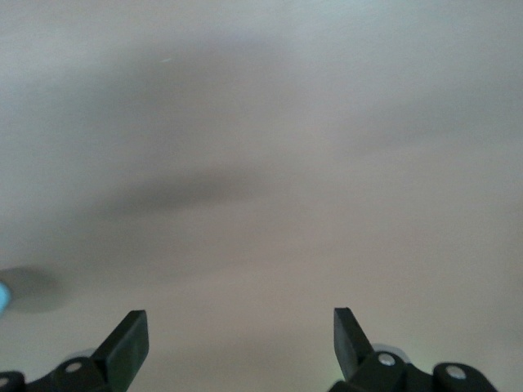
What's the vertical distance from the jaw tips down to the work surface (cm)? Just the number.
20.5
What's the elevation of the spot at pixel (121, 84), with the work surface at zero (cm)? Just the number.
0.0
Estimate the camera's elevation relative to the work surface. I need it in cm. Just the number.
32.1
